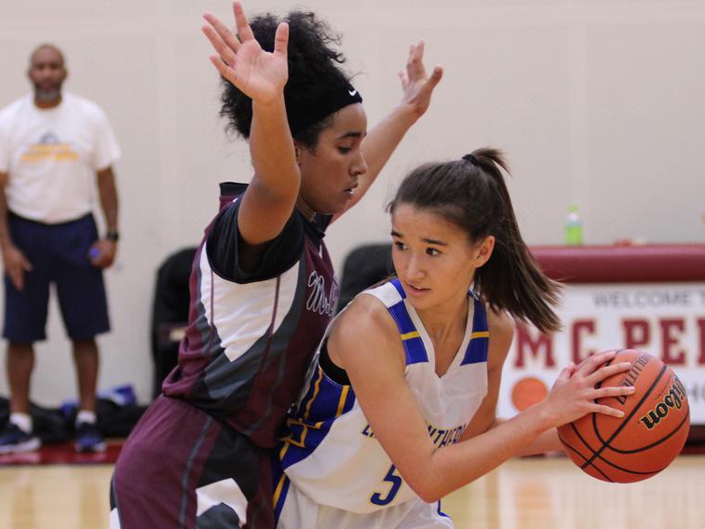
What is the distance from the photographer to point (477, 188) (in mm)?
4871

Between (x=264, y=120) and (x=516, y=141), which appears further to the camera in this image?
(x=516, y=141)

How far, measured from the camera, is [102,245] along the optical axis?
40.7 ft

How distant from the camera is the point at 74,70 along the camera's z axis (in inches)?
567

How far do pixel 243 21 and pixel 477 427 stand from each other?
5.30 feet

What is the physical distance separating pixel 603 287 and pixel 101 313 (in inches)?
113

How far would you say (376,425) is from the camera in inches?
185

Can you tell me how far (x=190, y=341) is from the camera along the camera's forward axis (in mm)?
4918

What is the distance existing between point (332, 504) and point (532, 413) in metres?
0.74

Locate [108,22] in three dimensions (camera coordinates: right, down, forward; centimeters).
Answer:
(-156, -155, 1435)

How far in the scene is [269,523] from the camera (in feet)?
16.4

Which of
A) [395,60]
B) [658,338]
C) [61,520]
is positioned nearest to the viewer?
[61,520]

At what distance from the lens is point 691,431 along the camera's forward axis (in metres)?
11.3

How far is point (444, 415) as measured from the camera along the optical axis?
5015 mm

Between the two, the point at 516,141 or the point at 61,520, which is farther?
the point at 516,141

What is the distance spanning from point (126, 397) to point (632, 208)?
3386 millimetres

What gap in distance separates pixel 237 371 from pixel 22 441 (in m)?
7.65

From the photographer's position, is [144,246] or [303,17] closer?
[303,17]

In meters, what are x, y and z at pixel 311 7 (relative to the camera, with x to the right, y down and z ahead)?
(-0.26, -1.62, 14.16)

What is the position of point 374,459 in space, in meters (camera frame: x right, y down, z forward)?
(0.05, 0.44, 5.08)

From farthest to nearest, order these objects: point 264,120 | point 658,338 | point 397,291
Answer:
point 658,338 → point 397,291 → point 264,120

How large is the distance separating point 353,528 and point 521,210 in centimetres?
910

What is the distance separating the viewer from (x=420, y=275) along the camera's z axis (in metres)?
4.71
